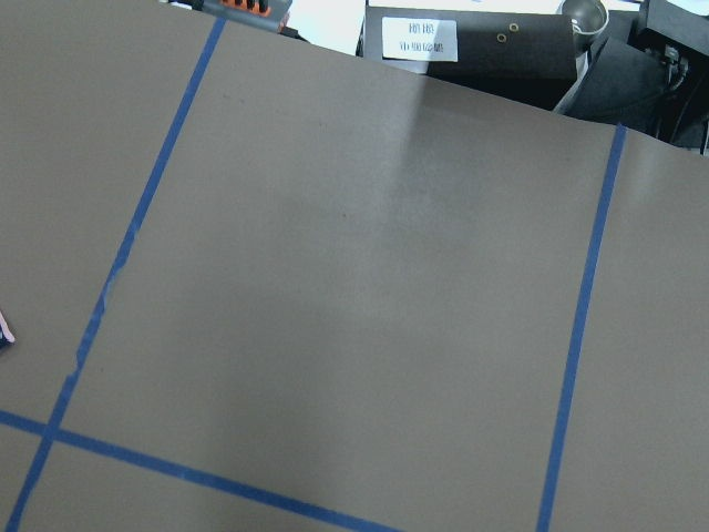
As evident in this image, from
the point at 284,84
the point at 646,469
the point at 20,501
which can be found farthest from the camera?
the point at 284,84

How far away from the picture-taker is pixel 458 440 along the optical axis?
427 mm

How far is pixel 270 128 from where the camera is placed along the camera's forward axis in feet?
1.582

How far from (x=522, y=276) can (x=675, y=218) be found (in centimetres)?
16.2

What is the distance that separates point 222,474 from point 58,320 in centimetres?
18.9

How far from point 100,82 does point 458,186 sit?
0.352m

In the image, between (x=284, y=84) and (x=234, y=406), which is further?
(x=284, y=84)

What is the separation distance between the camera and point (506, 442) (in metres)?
0.428

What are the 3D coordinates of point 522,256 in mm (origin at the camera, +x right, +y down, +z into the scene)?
(151, -7, 467)

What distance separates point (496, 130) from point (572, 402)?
0.259m

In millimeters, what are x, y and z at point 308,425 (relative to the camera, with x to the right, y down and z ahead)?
(-39, 133, 423)

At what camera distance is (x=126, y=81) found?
485 millimetres

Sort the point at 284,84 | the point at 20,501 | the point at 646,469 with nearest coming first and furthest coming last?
the point at 20,501 → the point at 646,469 → the point at 284,84

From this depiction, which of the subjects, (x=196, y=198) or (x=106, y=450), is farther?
(x=196, y=198)

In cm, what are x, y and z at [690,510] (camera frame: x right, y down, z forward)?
(27.9, 20.5, 42.4)

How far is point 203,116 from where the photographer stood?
481 mm

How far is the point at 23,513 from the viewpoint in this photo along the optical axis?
1.302ft

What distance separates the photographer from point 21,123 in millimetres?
471

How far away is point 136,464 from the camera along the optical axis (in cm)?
40.9

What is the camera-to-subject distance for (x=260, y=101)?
19.20 inches

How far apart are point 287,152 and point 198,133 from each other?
8.4cm

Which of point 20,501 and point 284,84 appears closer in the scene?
point 20,501

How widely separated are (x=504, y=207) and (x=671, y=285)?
167 mm
